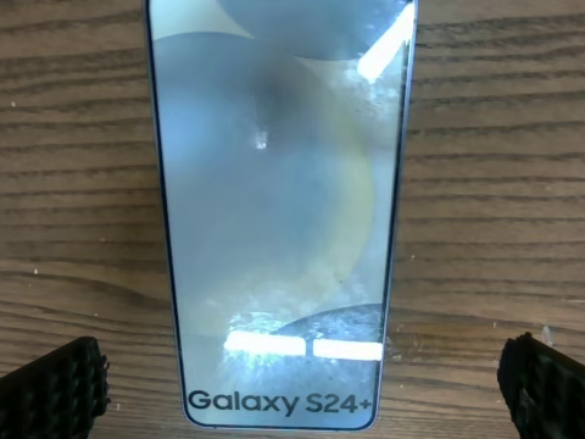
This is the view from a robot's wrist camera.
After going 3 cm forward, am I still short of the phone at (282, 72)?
yes
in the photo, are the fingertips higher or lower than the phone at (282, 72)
lower
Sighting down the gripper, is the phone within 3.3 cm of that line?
no
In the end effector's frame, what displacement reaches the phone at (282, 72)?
0.3 cm to the left; 6.0 cm up; 4.9 cm forward
